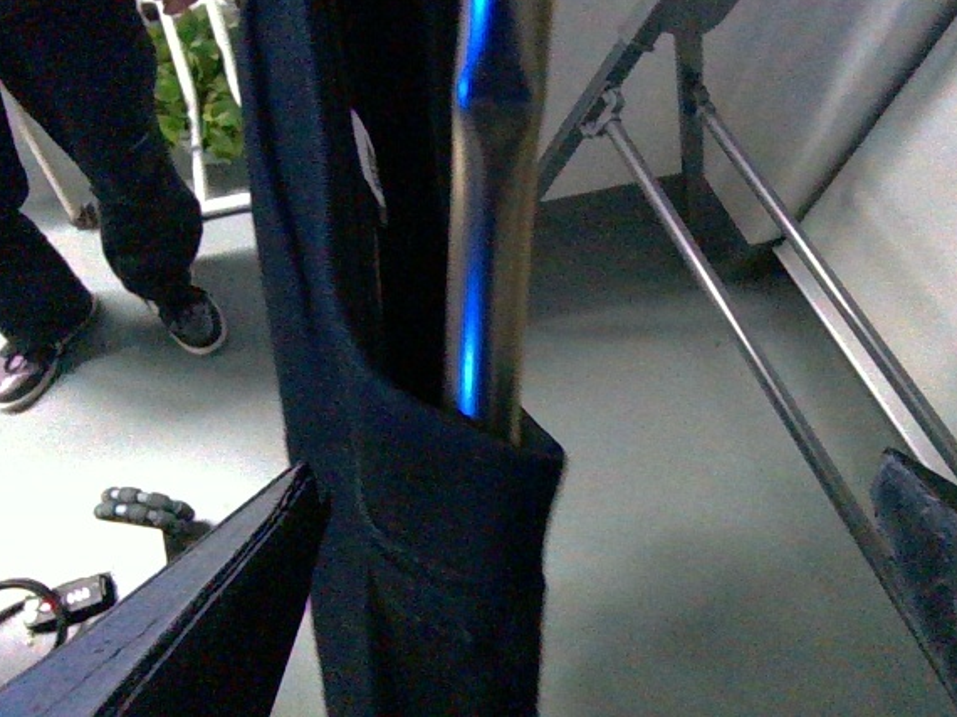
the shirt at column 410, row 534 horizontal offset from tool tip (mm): 23 left
